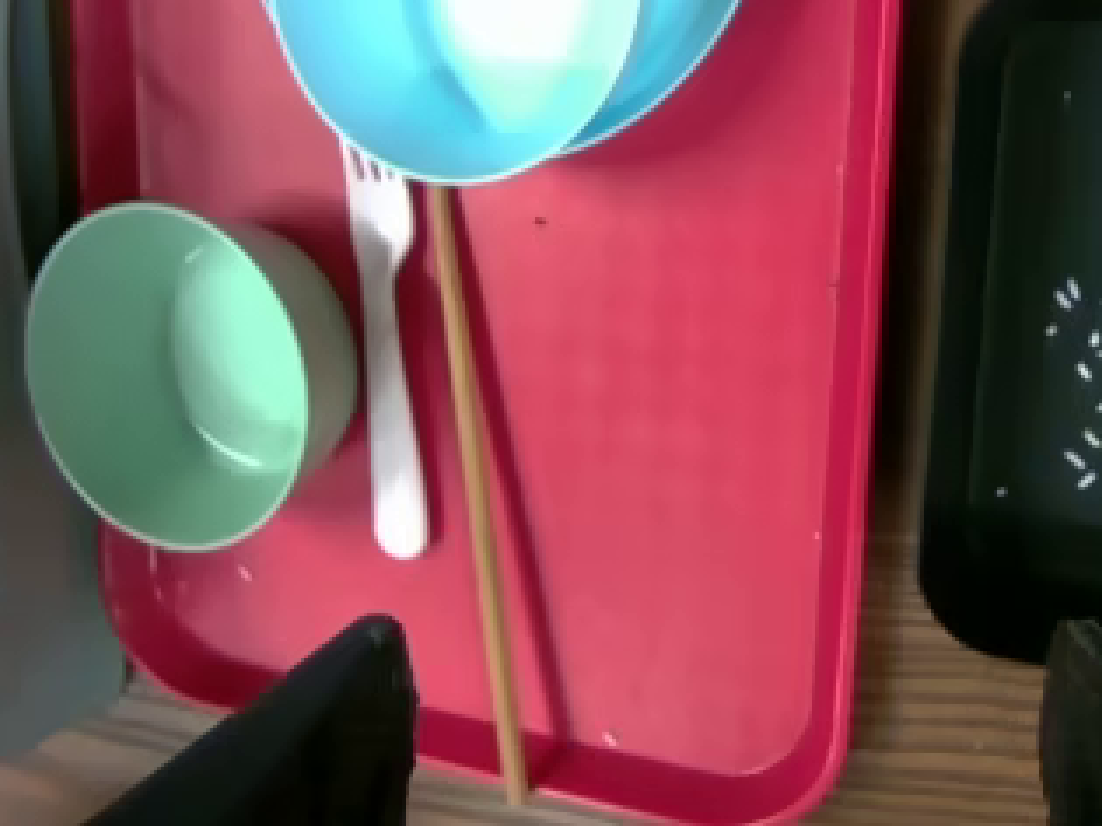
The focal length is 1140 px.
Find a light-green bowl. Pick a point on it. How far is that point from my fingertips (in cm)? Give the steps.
Where the fingertips would meet: at (721, 674), depth ≈ 9.5 cm
Light-green bowl: at (187, 313), depth ≈ 42.1 cm
Ahead = object depth - fingertip depth = 42.1 - 9.5 = 32.6 cm
Right of the fingertips ≈ -19.9 cm
Down from the fingertips ≈ -1.4 cm
Distance = √(ahead² + right² + down²) = √(32.6² + (-19.9)² + (-1.4)²) = 38.2 cm
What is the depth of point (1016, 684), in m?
0.35
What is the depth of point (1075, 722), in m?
0.09
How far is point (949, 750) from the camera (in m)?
0.36
